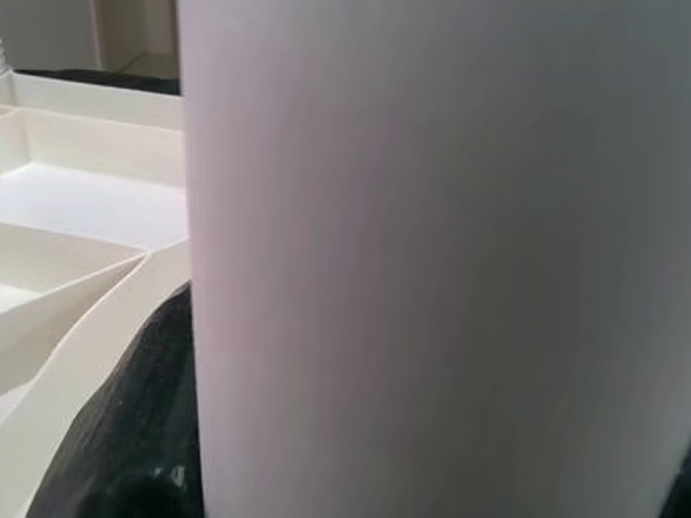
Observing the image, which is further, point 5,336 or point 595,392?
point 5,336

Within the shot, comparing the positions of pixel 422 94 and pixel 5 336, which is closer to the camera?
pixel 422 94

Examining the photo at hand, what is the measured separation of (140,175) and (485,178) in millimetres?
293

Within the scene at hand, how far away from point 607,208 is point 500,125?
0.41 inches

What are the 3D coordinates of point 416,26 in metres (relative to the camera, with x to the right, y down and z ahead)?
(0.005, -0.016, 0.043)

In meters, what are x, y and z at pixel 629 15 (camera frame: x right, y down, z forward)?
(0.019, -0.016, 0.042)

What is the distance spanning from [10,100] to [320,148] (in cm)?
36.7

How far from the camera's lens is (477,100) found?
4.4 cm

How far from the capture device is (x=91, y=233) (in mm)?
260

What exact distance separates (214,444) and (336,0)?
0.132ft

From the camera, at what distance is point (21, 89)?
1.153ft

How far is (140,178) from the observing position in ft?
1.030

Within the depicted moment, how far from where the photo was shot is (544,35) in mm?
43

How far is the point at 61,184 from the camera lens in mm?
302

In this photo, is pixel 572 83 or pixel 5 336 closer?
pixel 572 83

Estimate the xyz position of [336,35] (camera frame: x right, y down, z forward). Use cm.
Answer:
(-0.1, -1.6, 4.4)

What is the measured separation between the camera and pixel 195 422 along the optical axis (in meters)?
0.062

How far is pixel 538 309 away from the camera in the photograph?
0.051 meters

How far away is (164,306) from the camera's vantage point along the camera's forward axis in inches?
2.88

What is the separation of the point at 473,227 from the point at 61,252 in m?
0.221
